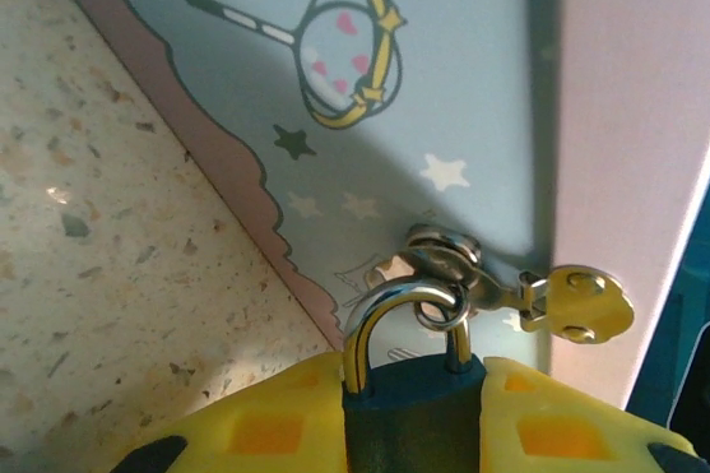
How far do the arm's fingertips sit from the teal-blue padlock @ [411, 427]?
0.6 in.
